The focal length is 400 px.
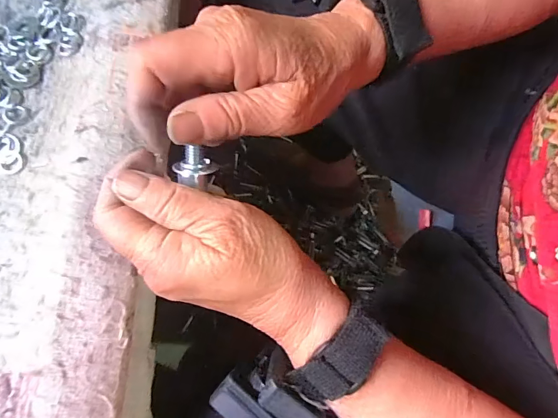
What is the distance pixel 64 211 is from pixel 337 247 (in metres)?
0.503

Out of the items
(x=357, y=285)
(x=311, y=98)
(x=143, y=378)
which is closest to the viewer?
(x=311, y=98)

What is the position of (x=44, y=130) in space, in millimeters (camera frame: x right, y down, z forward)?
(-146, -49, 251)

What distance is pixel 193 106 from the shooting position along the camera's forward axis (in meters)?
0.169

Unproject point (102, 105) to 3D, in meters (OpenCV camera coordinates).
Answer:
(-0.109, -0.064, 0.247)

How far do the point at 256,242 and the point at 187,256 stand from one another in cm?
3.1

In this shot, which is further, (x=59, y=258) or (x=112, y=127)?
(x=112, y=127)

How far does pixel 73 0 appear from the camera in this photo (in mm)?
279

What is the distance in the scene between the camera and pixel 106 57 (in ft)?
0.849

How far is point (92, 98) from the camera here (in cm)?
24.9

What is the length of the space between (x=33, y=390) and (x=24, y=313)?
0.040 meters

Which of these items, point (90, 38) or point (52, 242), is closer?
point (52, 242)

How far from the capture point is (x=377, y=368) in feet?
0.625

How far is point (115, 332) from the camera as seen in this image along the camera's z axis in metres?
0.215

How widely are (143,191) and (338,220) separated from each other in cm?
52.4

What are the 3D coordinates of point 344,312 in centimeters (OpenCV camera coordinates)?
(3.3, 5.1, 19.6)

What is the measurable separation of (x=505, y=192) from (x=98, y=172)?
281 millimetres

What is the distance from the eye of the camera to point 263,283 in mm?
181

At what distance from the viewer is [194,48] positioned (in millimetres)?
161

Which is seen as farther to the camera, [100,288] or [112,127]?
[112,127]

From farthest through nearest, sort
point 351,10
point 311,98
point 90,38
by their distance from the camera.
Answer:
point 90,38 → point 351,10 → point 311,98

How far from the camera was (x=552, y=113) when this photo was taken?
0.794 ft

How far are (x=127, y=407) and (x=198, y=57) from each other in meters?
0.193
